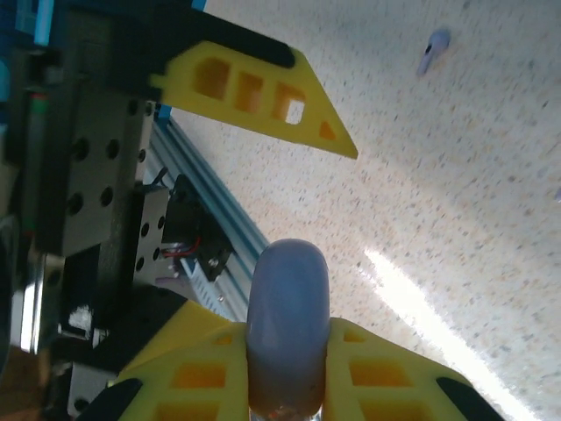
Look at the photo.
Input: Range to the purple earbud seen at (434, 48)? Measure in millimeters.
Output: 259 mm.
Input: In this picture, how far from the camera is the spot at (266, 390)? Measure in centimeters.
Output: 7.6 cm.
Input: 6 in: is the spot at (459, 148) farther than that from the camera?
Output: Yep.
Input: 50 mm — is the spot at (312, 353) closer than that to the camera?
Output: Nope.
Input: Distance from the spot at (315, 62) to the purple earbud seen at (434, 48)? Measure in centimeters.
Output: 14.1 cm.
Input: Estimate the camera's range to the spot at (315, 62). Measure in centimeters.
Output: 37.0 cm.
